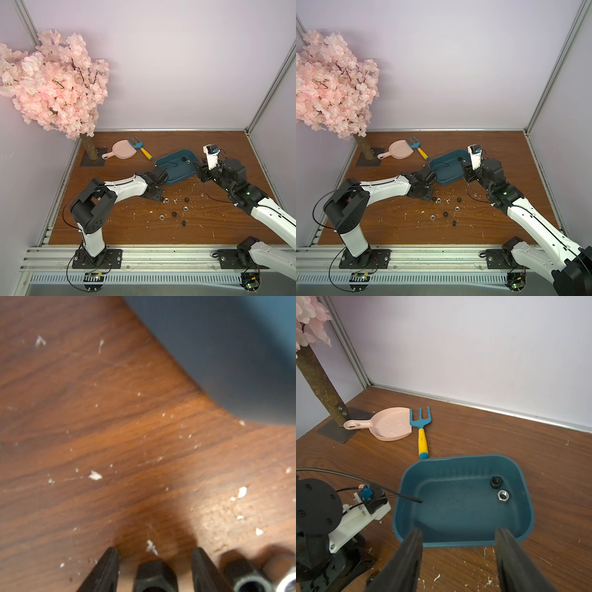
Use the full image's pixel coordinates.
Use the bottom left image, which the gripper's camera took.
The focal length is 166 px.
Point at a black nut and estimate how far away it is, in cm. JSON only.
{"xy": [155, 576], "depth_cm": 8.5}
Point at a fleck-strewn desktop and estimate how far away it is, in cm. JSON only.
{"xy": [18, 424], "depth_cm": 8.5}
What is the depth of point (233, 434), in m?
0.086
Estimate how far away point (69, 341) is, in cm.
8.0
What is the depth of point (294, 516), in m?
0.092
